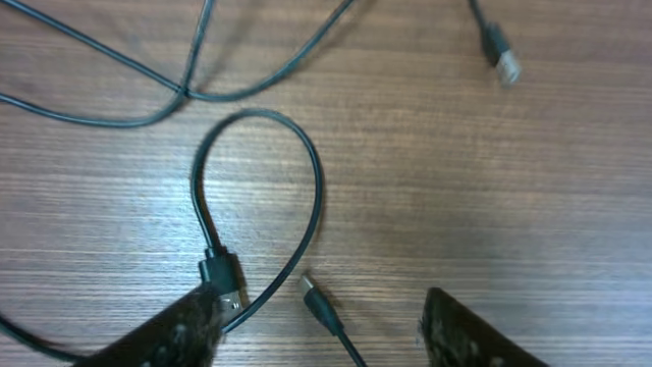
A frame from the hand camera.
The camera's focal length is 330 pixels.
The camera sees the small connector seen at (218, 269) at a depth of 14.8 centimetres.
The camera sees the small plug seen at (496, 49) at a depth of 17.1 centimetres.
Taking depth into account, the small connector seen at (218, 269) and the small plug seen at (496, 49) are 17.6 centimetres apart.
